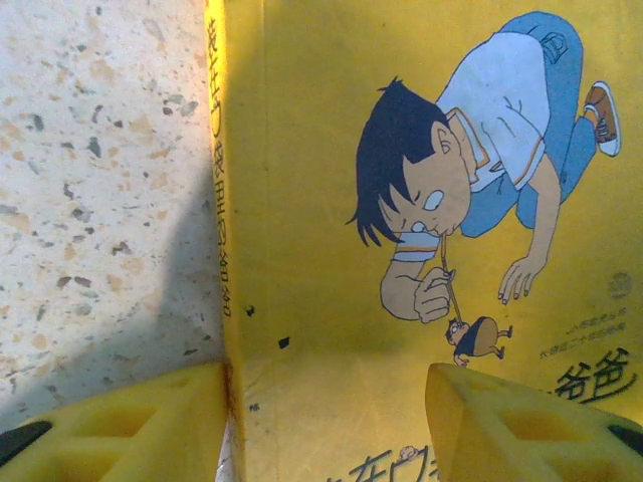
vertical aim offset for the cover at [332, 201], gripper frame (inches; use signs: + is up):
1.6
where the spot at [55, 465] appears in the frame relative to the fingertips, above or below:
below
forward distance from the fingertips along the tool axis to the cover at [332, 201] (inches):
0.5
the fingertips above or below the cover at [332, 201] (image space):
below
